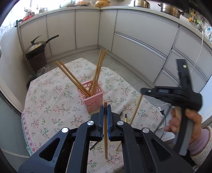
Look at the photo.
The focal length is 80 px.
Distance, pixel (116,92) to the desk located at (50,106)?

0.332 m

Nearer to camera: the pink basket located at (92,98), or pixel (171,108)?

The pink basket located at (92,98)

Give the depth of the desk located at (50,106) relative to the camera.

0.309 m

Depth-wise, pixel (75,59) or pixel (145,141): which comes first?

Pixel (145,141)

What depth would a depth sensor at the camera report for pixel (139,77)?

0.937 m

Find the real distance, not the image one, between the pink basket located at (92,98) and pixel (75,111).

0.124 m

